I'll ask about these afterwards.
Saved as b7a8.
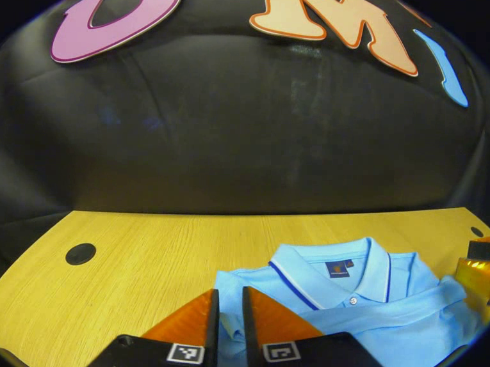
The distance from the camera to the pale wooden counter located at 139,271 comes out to 7.6 in.
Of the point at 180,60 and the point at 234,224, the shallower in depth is the point at 180,60.
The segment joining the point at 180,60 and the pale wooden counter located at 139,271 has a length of 11.9 in.
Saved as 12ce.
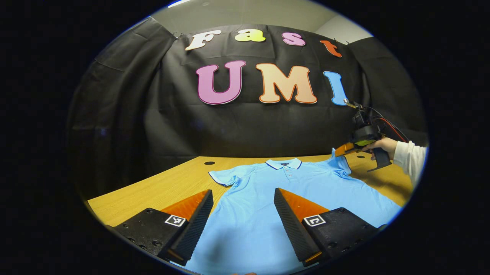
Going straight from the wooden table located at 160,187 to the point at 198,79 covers 26.0 in.
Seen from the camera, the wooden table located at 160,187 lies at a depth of 11.1 in.
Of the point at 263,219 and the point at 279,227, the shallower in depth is the point at 279,227.
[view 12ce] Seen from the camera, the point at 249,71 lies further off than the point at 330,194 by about 14.7 in.
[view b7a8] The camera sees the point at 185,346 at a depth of 2.2 in.
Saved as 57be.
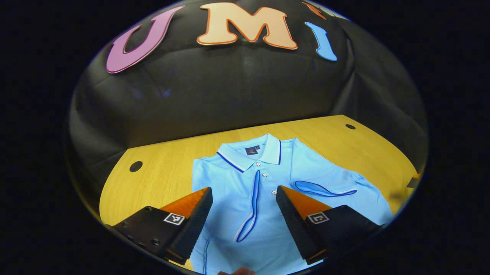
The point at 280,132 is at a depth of 15.2 in.
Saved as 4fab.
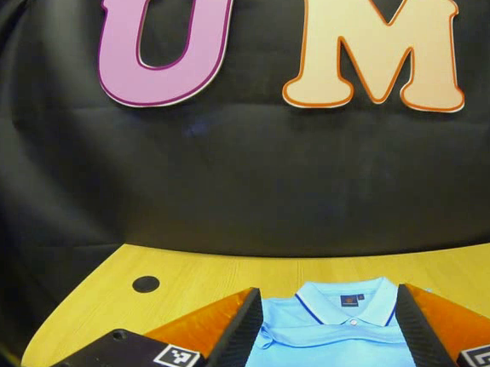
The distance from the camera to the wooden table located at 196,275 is 19.0 in.
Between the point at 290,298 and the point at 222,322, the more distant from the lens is the point at 290,298.
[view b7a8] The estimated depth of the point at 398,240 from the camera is 10.2 in.
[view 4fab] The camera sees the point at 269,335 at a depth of 12.3 in.
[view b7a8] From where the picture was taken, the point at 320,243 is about 10.4 in away.
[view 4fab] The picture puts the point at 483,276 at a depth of 12.6 in.
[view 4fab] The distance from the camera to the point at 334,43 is 14.2 in.
